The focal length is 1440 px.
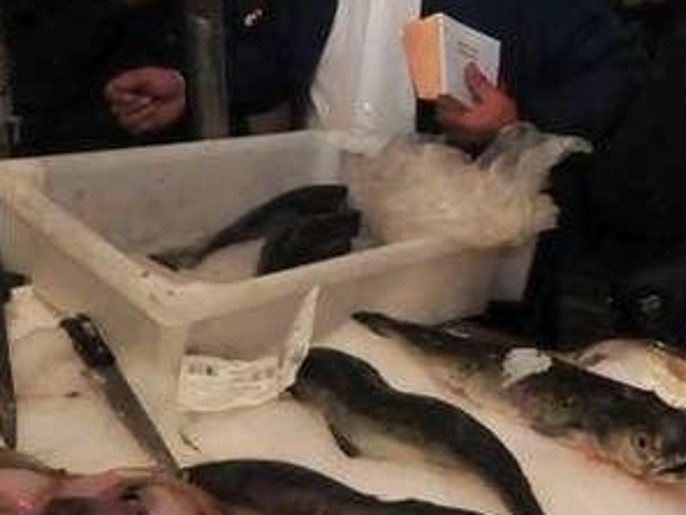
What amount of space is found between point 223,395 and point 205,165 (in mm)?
613

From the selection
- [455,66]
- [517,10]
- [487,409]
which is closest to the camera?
[487,409]

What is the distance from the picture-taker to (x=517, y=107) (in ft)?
8.14

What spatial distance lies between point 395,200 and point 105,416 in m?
0.49

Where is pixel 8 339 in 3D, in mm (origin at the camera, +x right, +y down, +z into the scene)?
(-396, 96, 1758)

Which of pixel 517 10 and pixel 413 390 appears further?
pixel 517 10

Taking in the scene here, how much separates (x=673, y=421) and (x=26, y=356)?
773 mm

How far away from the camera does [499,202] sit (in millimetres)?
1893

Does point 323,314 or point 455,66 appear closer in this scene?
point 323,314

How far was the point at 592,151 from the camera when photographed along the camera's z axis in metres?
2.36

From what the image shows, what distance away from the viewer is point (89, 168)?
6.89 ft

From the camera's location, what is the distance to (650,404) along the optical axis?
1.46 m

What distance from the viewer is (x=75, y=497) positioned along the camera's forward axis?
4.54 ft

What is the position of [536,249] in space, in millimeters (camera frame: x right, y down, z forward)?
(309, -13, 2282)

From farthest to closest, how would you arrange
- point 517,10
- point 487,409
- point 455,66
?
point 517,10, point 455,66, point 487,409

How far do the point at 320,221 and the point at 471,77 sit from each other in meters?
0.38

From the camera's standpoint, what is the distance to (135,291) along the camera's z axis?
1.65m

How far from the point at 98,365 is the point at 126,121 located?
1.04 metres

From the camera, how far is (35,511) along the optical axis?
1.38m

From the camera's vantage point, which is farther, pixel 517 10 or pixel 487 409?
pixel 517 10

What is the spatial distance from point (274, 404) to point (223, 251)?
376mm

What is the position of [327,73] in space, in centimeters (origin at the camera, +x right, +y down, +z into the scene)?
(-3, -34, 264)

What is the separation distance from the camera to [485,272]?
1.96 metres
